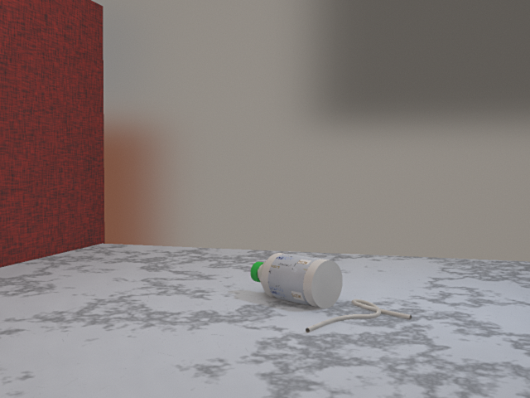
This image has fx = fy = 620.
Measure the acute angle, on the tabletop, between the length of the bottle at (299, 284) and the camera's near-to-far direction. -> Around 44 degrees.
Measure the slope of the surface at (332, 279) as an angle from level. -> Around 90 degrees.
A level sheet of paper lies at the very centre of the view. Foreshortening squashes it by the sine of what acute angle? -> Around 3 degrees.
